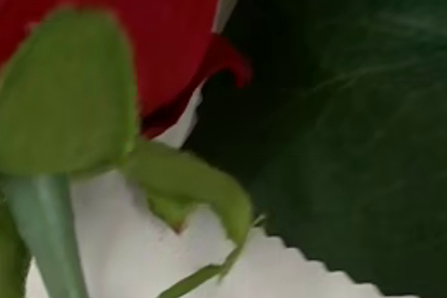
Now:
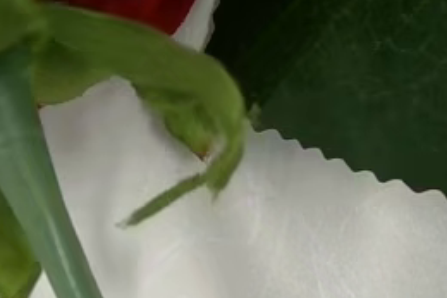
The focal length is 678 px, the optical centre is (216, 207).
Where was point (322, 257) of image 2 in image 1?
out of view
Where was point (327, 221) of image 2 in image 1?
[285, 290]
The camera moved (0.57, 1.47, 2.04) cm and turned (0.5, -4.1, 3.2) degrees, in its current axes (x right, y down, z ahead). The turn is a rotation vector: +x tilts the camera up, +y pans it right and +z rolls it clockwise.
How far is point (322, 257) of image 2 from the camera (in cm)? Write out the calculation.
In image 1: out of view, so can't triangulate
Estimated depth ≈ 11.6 cm
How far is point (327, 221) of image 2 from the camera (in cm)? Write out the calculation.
In image 1: (285, 290)
Lens distortion: small
With the camera's turn undone = (285, 290) rotated by (-0.5, 4.1, -3.2) degrees = (339, 291)
Disparity in y = 291 - 221 = 70 px
Pixels from centre = 291 - 207 = 84 px
Depth = (focal length * move down - pixels from centre * move ahead) / disparity = (678 * 1.47 - 84 * 2.04) / 70 = (996.66 - 171.36) / 70 = 825.3 / 70 = 11.8 cm
